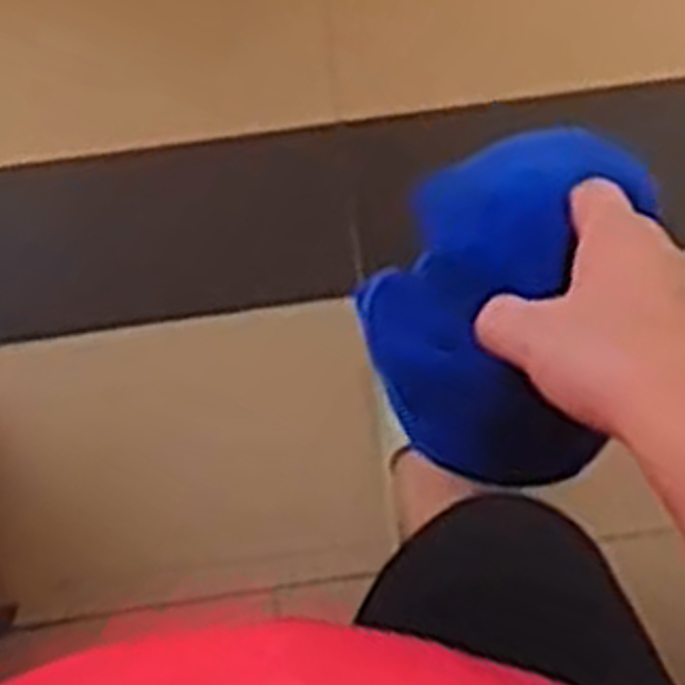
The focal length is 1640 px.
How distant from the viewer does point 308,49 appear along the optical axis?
59.54 inches

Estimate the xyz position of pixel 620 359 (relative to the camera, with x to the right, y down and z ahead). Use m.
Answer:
(0.094, 0.006, 0.553)

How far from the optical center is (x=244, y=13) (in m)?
1.49

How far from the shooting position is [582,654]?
3.046ft

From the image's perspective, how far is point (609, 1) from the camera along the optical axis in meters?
1.47

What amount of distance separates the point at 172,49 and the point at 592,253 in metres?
0.98

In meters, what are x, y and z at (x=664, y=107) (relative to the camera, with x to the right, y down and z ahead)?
(0.291, -0.212, 1.458)

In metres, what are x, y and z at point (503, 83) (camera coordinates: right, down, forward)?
(0.150, -0.241, 1.515)

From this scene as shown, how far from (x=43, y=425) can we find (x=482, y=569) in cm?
49.3

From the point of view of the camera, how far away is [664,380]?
1.772ft

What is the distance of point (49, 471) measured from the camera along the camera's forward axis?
1.31 meters

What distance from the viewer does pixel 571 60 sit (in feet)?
4.88

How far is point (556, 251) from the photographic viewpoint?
60.5 centimetres

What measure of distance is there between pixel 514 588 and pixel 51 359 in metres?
0.51

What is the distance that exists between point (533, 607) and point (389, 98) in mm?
709

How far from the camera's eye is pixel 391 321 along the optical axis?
0.69 m
